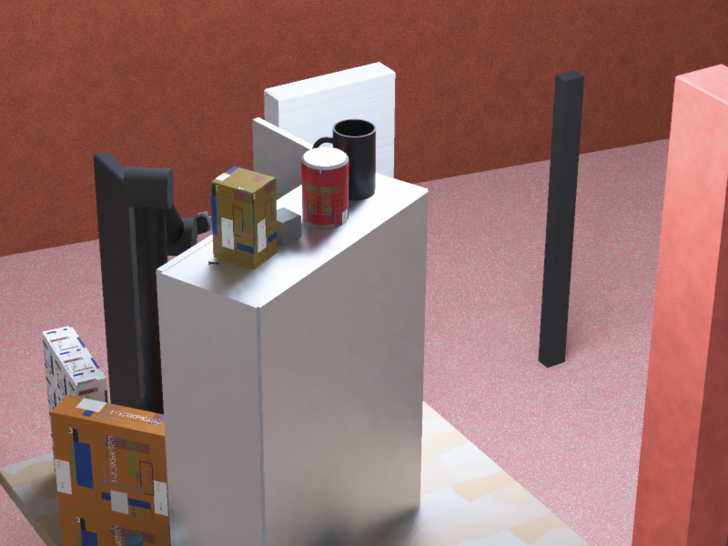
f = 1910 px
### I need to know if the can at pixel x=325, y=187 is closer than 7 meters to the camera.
yes

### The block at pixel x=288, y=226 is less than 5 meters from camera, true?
yes

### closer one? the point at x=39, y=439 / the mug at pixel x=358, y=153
the mug at pixel x=358, y=153

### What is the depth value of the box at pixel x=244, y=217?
~2.8 meters

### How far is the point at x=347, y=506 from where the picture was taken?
~3.2 meters

